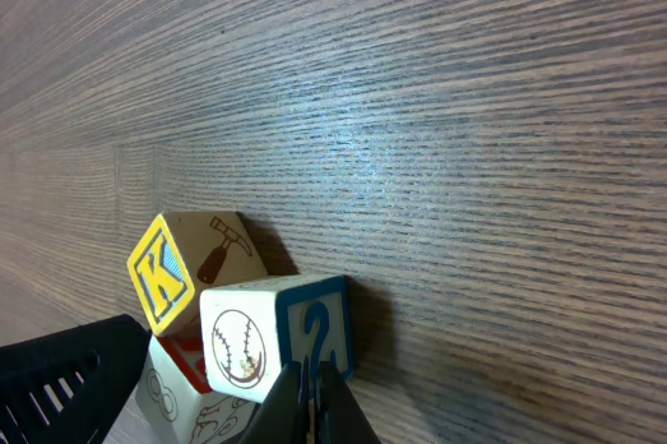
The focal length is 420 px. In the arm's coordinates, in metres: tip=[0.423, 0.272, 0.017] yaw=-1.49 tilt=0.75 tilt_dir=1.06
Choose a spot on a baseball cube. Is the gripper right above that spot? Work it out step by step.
Baseball cube: pixel (248, 345)
Going straight down, the gripper lands at: (370, 350)
Offset right in the picture ≈ -0.018 m
Offset up in the picture ≈ 0.005 m
Picture right, in the arm's axes = (cos(yaw), sin(yaw)) = (cos(-1.49), sin(-1.49)) = (0.081, -0.997)
Picture up, in the arm's axes = (-sin(yaw), cos(yaw)) = (0.997, 0.081)
Move = offset right · picture right + offset up · picture up = -0.018 · (0.081, -0.997) + 0.005 · (0.997, 0.081) = (0.004, 0.018) m
New position = tip + move = (0.423, 0.272) + (0.004, 0.018) = (0.427, 0.290) m
Length of the move = √(0.004² + 0.018²) = 0.018 m
Lined up (within 0.02 m)? 0.018 < 0.02, so yes
